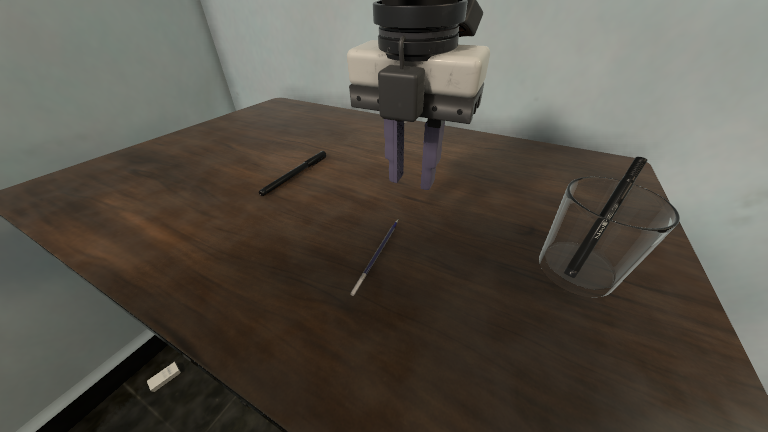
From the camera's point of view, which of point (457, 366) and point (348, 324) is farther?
point (348, 324)

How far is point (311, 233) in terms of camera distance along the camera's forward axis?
0.34 meters

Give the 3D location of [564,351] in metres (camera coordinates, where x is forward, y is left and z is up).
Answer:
(0.227, -0.149, -0.112)

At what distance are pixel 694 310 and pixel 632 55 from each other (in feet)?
1.37

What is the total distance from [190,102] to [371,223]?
2.741ft

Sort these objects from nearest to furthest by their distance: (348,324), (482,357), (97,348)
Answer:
1. (482,357)
2. (348,324)
3. (97,348)

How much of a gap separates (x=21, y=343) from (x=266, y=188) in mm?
829

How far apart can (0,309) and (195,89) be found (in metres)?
0.70

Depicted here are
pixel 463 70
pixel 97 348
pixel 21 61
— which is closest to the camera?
pixel 463 70

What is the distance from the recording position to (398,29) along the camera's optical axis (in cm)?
19.6

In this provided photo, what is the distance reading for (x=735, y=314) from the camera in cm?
59.0

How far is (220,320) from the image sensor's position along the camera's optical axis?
0.25 meters

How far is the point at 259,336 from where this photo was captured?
237 mm

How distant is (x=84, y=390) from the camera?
802 millimetres

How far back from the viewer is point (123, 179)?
1.462 ft

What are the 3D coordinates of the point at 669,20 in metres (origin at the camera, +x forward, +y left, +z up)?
(0.412, -0.427, 0.292)

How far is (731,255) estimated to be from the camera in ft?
1.76

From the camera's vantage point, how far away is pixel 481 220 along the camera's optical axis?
362 mm

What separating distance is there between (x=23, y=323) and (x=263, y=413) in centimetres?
91.6

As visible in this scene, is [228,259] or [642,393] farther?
[228,259]

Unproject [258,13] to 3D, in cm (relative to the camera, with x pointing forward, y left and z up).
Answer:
(72.7, 33.1, 53.4)

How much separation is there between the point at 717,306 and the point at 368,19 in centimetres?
71.6
